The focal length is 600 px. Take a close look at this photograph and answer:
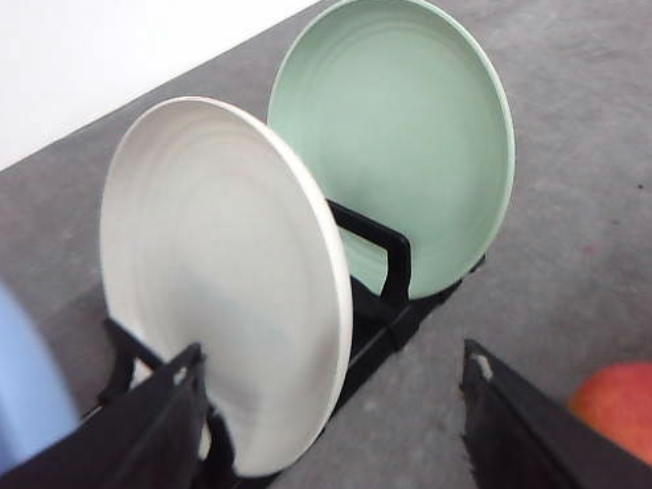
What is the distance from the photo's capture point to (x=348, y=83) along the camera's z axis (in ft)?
1.397

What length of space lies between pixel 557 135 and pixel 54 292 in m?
0.463

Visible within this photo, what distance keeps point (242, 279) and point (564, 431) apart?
0.865 ft

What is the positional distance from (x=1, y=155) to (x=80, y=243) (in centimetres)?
19.6

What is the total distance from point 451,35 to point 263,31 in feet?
1.765

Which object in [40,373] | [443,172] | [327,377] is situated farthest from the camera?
[443,172]

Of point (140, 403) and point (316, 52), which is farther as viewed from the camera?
point (316, 52)

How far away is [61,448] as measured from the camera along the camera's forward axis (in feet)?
0.281

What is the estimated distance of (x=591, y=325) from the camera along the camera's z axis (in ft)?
1.313

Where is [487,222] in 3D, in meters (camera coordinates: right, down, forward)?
(0.097, -0.013, 0.358)

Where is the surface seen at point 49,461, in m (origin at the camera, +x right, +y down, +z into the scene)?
(-0.037, 0.029, 0.083)

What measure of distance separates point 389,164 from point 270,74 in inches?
14.38

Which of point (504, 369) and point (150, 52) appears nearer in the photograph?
point (504, 369)

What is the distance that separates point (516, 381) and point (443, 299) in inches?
12.84

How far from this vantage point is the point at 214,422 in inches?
12.08

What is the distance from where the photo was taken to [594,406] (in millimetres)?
290

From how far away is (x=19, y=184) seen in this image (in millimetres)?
615

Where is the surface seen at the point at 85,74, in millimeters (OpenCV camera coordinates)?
(-272, -192, 678)

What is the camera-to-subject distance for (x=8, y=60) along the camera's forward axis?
24.08 inches

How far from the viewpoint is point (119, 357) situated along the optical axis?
14.37 inches

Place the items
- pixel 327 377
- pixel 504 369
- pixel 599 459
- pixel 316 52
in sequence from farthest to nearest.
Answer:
pixel 316 52
pixel 327 377
pixel 504 369
pixel 599 459

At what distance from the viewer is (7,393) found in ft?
0.629

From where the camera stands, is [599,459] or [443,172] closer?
[599,459]
